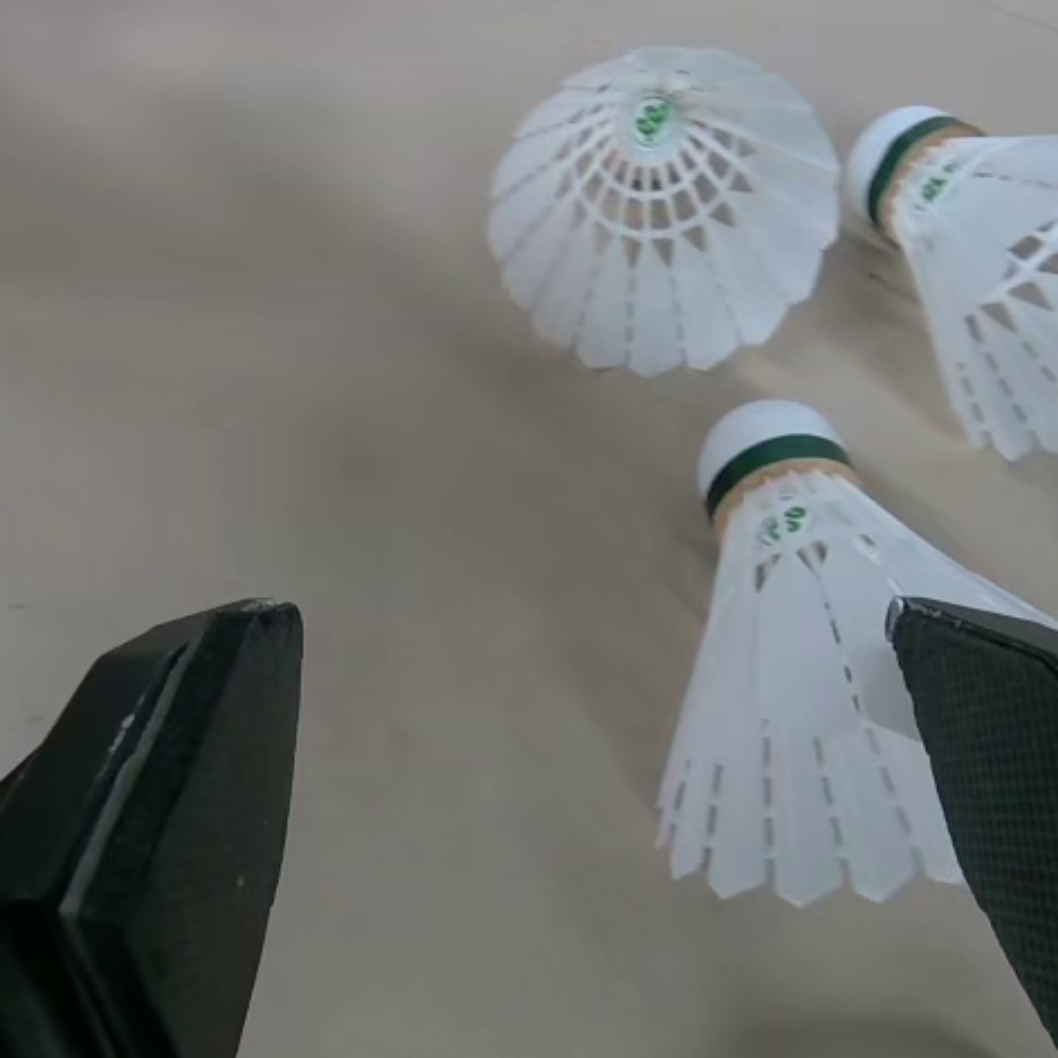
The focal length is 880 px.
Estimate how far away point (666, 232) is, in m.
0.180
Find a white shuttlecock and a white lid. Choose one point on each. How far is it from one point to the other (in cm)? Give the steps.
White shuttlecock: pixel (668, 203), depth ≈ 17.9 cm
White lid: pixel (762, 421), depth ≈ 14.4 cm
Gap across the image ≈ 5.1 cm
Depth gap = 17.9 - 14.4 = 3.5 cm
Distance = √(gap across the image² + depth gap²) = √(5.1² + 3.5²) = 6.2 cm
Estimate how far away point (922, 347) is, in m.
0.183
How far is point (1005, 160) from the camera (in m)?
0.166
